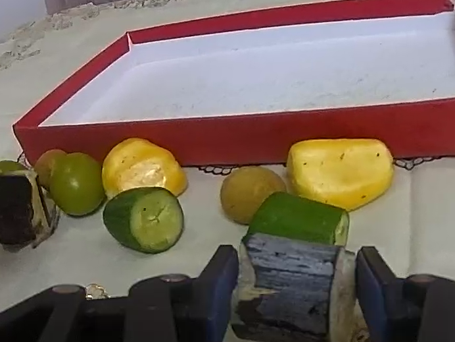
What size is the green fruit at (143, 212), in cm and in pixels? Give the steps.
Actual size: about 3.1 cm
Edge pixels: (143, 187), (143, 252)
Apparent size = 252 - 187 = 65 px
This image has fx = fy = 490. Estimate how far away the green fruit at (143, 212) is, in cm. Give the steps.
Distance from the camera = focal length * actual size / apparent size = 490 * 3.1 / 65 = 23.4 cm
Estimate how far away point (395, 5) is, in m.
0.397
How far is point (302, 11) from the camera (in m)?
0.416
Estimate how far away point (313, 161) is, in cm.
23.0
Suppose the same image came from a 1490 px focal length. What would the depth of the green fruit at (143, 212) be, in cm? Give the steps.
Distance from the camera = focal length * actual size / apparent size = 1490 * 3.1 / 65 = 71.1 cm
